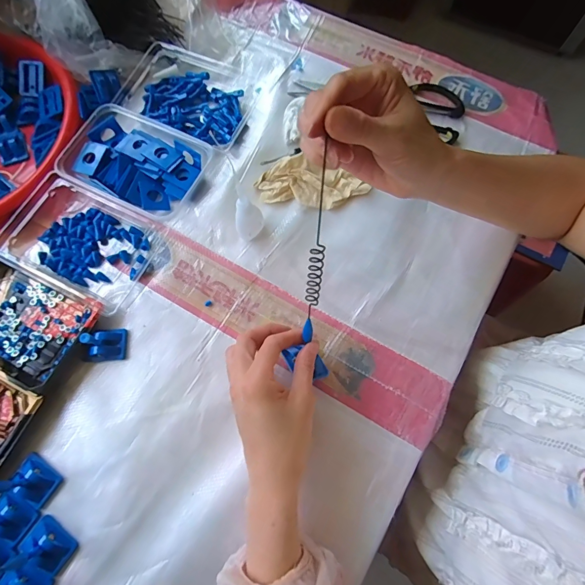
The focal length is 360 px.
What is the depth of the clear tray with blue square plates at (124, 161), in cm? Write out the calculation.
Opposite edges: (76, 134), (195, 189)
True size ≈ 16.1 cm
Size in the image = √((195 − 76)² + (189 − 134)²) = 131 px
Depth = focal length × true size ÷ size in the image = 360 × 16.1 ÷ 131 = 44.2 cm
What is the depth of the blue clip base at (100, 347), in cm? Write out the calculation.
Opposite edges: (79, 341), (128, 336)
True size ≈ 5.1 cm
Size in the image = √((128 − 79)² + (341 − 336)²) = 49 px
Depth = focal length × true size ÷ size in the image = 360 × 5.1 ÷ 49 = 37.5 cm
